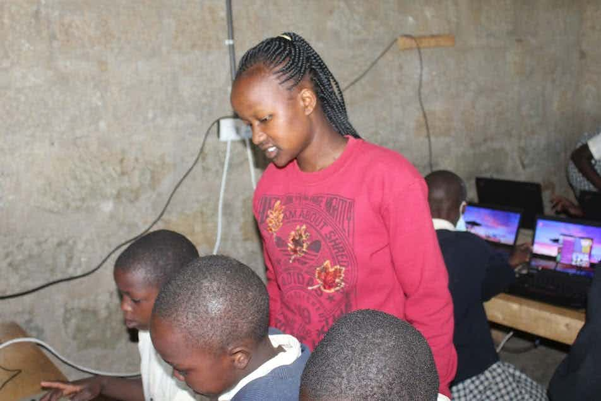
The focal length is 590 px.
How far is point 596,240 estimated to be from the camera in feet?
8.73

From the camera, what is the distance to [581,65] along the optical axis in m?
4.56

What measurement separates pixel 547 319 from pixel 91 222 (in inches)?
74.2

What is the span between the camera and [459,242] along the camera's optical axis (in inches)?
81.5

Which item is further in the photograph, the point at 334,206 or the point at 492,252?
the point at 492,252

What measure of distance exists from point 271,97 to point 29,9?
131cm

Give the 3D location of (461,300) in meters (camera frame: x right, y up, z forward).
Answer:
(0.55, -0.34, 2.02)

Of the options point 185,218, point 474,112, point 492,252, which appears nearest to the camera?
point 492,252

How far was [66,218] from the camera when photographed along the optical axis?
2.39m

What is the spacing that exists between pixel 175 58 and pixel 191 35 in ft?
0.43

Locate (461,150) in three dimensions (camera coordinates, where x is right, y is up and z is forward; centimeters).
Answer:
(104, 32, 381)

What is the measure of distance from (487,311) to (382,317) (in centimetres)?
169

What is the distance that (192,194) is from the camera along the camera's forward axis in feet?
8.86

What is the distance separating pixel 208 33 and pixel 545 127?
9.21 ft

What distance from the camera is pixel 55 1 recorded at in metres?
2.25

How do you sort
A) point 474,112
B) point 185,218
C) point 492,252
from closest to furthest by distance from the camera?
point 492,252, point 185,218, point 474,112

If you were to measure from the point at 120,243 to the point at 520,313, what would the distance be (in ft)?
5.58

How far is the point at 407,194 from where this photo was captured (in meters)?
1.40

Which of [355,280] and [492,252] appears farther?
[492,252]

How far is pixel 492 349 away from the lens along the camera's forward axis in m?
2.06

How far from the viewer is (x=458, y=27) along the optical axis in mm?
3650

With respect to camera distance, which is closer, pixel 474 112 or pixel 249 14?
pixel 249 14

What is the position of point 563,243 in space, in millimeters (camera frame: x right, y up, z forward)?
(1221, -199, 2742)
